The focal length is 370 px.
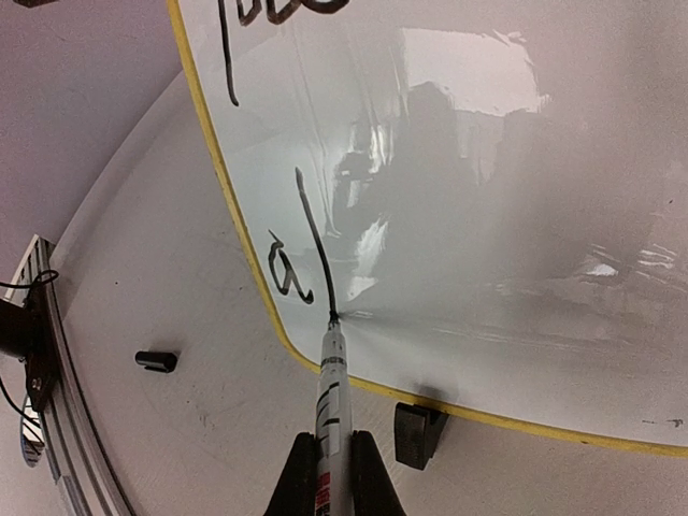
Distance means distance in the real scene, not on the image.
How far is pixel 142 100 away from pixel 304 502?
0.600 metres

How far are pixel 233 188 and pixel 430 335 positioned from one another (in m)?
0.089

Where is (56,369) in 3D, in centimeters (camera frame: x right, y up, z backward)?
(-29.4, -11.4, -30.1)

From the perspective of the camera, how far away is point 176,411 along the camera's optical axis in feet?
0.723

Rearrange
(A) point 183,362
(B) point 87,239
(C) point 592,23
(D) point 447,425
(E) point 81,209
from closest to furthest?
1. (C) point 592,23
2. (D) point 447,425
3. (A) point 183,362
4. (B) point 87,239
5. (E) point 81,209

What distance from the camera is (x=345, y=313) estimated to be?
13.7cm

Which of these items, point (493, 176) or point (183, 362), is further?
point (183, 362)

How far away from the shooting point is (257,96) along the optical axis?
0.106 meters

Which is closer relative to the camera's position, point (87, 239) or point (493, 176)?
point (493, 176)

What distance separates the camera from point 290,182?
11.8cm

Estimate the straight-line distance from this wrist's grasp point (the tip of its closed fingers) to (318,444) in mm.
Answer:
10

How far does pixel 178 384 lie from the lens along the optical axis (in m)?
0.228

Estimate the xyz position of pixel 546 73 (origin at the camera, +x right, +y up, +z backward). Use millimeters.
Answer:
(46, 41, -65)

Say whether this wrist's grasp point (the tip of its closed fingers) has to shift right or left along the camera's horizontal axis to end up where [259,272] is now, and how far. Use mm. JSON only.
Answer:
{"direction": "left", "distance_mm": 34}

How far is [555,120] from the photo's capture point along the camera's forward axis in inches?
2.73

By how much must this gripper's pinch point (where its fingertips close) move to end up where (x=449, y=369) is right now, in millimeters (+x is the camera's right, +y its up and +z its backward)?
(38, 12, -30)

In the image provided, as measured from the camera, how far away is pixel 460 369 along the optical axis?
0.398 feet

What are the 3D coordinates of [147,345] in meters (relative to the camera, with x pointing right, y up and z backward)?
(-0.147, -0.067, -0.259)

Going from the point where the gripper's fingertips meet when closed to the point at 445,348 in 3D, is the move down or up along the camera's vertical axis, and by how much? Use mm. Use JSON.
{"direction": "up", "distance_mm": 21}

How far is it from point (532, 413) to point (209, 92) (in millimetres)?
161

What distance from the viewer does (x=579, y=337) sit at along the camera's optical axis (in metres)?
0.090

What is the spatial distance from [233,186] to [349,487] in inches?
4.23

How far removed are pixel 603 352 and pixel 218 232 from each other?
0.253m

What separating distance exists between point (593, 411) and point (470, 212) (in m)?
0.083

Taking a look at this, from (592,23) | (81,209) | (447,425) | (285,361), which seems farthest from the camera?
(81,209)

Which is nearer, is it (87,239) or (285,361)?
(285,361)

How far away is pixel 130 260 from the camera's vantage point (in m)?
0.320
